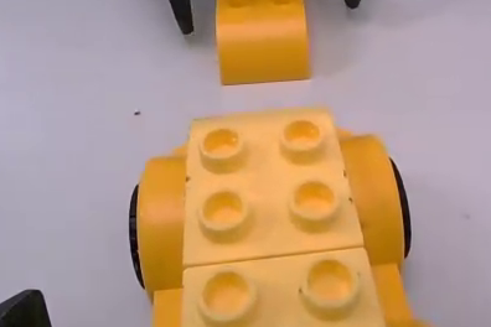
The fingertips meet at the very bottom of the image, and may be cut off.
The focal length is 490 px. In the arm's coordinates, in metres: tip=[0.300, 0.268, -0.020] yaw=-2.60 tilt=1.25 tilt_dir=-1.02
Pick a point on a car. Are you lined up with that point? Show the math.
Car: pixel (273, 244)
Where the gripper would land if it went straight down: (289, 315)
Offset right in the image ≈ -0.002 m
Offset up in the image ≈ 0.004 m
Image right, in the arm's axes = (cos(yaw), sin(yaw)) = (cos(-2.60), sin(-2.60)) = (-0.857, -0.516)
Image up, in the arm's axes = (-sin(yaw), cos(yaw)) = (0.516, -0.857)
Move = offset right * image right + offset up * image up = -0.002 * (-0.857, -0.516) + 0.004 * (0.516, -0.857) = (0.004, -0.002) m
New position = tip + move = (0.300, 0.268) + (0.004, -0.002) = (0.304, 0.266) m
Distance to move = sqrt(0.004^2 + (-0.002)^2) = 0.004 m
Lined up (within 0.02 m)? 0.004 < 0.02, so yes
